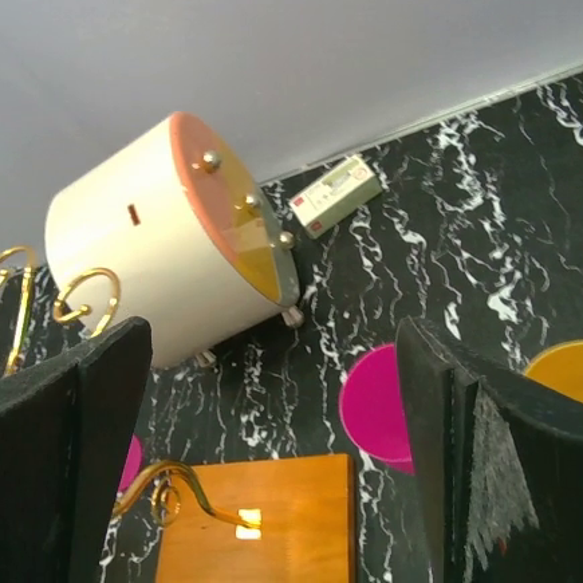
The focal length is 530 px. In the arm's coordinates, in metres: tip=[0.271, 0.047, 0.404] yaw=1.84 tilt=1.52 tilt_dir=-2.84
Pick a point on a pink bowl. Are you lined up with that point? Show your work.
Pink bowl: at (370, 398)
Spot straight below the gripper: (508, 530)
Offset right in the picture ~ -0.060 m
Offset up in the picture ~ 0.078 m
Picture right, in the arm's axes = (cos(yaw), sin(yaw)) = (cos(1.84), sin(1.84)) = (-0.266, 0.964)
Picture up, in the arm's axes = (-sin(yaw), cos(yaw)) = (-0.964, -0.266)
Move = offset right * picture right + offset up * picture up = -0.060 * (-0.266, 0.964) + 0.078 * (-0.964, -0.266) = (-0.059, -0.079) m
New position = tip + move = (0.271, 0.047) + (-0.059, -0.079) = (0.212, -0.032) m
Length of the move = sqrt((-0.059)**2 + (-0.079)**2) = 0.099 m
Lined up (within 0.02 m)? 0.099 >= 0.02, so no
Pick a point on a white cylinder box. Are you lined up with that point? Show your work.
White cylinder box: at (173, 215)
Spot straight below the gripper: (508, 530)
Offset right in the picture ~ -0.195 m
Offset up in the picture ~ 0.242 m
Picture right, in the arm's axes = (cos(yaw), sin(yaw)) = (cos(1.84), sin(1.84)) = (-0.266, 0.964)
Picture up, in the arm's axes = (-sin(yaw), cos(yaw)) = (-0.964, -0.266)
Move = offset right * picture right + offset up * picture up = -0.195 * (-0.266, 0.964) + 0.242 * (-0.964, -0.266) = (-0.181, -0.252) m
New position = tip + move = (0.271, 0.047) + (-0.181, -0.252) = (0.090, -0.205) m
Length of the move = sqrt((-0.181)**2 + (-0.252)**2) = 0.310 m
Lined up (within 0.02 m)? 0.310 >= 0.02, so no
